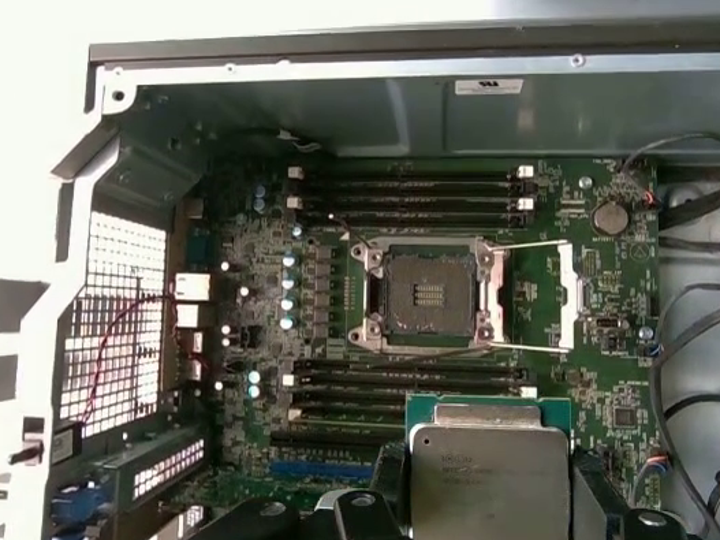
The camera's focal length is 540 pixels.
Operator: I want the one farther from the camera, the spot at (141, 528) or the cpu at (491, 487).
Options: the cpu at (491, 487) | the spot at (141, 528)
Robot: the spot at (141, 528)
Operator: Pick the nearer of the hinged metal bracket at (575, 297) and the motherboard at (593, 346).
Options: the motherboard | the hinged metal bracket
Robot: the hinged metal bracket
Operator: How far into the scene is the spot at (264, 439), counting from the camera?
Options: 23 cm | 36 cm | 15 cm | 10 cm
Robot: 36 cm
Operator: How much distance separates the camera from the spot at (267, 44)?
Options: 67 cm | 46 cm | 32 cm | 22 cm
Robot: 22 cm
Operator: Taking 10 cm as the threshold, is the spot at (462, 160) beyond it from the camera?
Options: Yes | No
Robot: Yes
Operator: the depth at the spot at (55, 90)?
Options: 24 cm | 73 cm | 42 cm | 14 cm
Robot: 42 cm
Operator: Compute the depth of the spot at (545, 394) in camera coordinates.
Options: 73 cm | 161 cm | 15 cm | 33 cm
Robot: 33 cm
